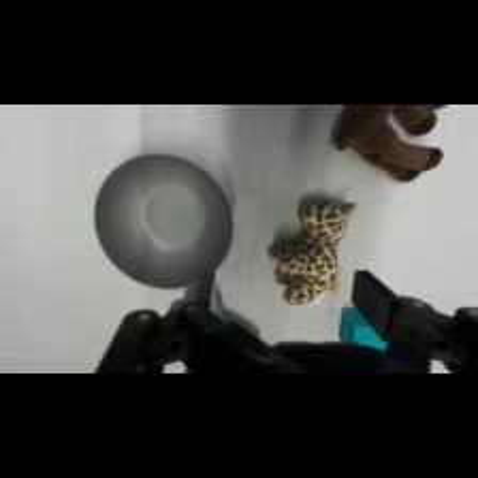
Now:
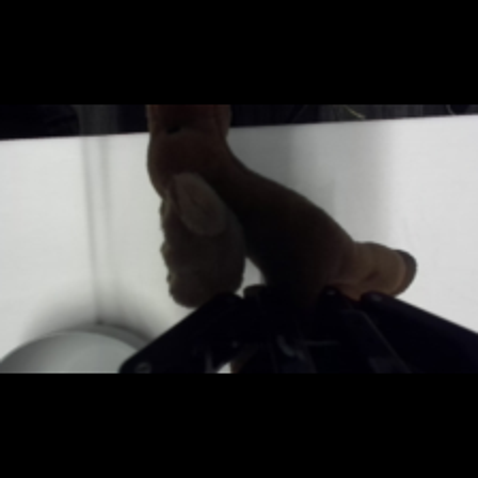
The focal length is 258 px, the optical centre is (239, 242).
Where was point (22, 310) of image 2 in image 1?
[117, 149]
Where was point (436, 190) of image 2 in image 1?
out of view
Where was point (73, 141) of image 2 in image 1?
out of view
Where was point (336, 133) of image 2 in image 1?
out of view
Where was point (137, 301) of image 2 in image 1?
[204, 152]
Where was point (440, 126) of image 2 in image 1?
out of view
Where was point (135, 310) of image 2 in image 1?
[202, 159]
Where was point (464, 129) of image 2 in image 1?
out of view
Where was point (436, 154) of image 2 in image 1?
out of view
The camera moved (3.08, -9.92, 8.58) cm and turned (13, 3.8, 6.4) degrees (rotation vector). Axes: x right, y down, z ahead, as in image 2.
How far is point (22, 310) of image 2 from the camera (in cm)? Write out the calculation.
Same point in image 1: (117, 149)
Lens distortion: small
Corrected for the turn = (117, 149) rotated by (-13, -3.8, -6.4) degrees = (96, 224)
Shift in y = 224 − 310 = -86 px
Pixels from centre = 224 − 242 = -18 px
Depth = (focal length × move down − pixels from centre × move ahead) ÷ shift = (258 × (-9.92) − (-18) × 8.58) ÷ (-86) = (-2559.36 − (-154.44)) ÷ (-86) = -2404.92 ÷ (-86) = 28.0 cm
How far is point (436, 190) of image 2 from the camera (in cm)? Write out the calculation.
Same point in image 1: out of view, so can't triangulate
Depth ≈ 29.7 cm
